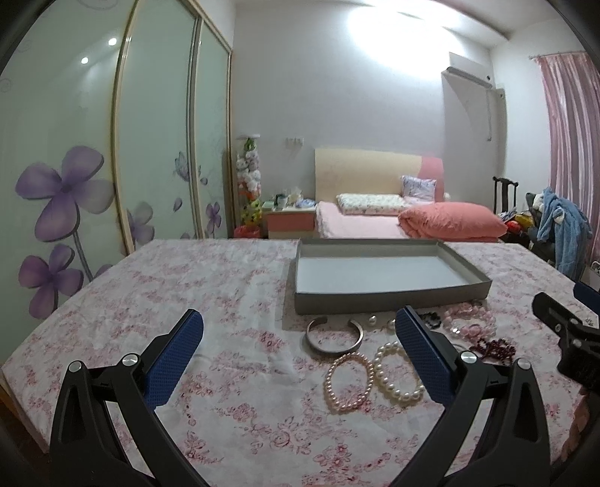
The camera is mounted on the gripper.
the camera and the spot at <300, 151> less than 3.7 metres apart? yep
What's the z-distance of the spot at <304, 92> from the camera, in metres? 2.030 metres, roughly.
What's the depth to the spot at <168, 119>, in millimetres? Somewhere near 1092 millimetres.
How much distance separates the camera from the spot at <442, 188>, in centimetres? The spot at <442, 188> sits about 222.3 centimetres away.
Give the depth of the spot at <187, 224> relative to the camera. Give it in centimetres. Roughly 148.7 centimetres.
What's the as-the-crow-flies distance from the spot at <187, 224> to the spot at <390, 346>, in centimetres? About 155.9 centimetres, straight-line.
